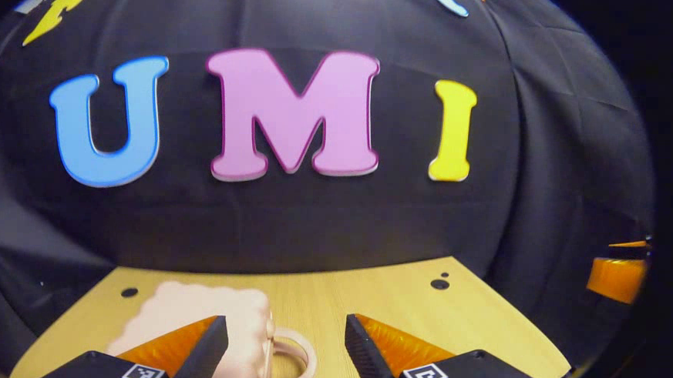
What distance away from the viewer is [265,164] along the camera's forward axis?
48.4 centimetres

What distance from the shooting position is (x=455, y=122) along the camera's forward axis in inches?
22.50

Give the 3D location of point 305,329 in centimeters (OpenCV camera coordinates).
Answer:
(-4.9, 32.5, 42.5)

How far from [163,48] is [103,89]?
0.17 metres

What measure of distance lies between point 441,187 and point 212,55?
643mm

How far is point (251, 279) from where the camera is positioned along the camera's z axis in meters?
0.58

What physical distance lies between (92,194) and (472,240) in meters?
1.12

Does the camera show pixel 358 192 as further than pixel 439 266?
No

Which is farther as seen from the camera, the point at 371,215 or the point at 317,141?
the point at 371,215

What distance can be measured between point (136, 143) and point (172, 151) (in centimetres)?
8.7

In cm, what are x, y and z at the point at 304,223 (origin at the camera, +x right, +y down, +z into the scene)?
(-7.4, 9.1, 56.0)

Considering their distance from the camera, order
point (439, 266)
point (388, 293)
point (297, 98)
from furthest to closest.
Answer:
point (439, 266) → point (388, 293) → point (297, 98)

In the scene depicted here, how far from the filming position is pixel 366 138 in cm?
52.3

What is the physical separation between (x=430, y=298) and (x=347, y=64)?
640 mm

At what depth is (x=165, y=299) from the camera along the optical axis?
0.865 feet

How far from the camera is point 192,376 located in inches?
2.26

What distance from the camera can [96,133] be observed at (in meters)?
0.34

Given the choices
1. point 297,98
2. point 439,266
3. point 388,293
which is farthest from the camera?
point 439,266

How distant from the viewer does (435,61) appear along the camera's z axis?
0.51 m

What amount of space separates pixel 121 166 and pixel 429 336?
0.78m

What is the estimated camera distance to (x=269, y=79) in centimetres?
43.1

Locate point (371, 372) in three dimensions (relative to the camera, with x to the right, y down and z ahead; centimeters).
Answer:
(2.1, 9.1, 8.1)
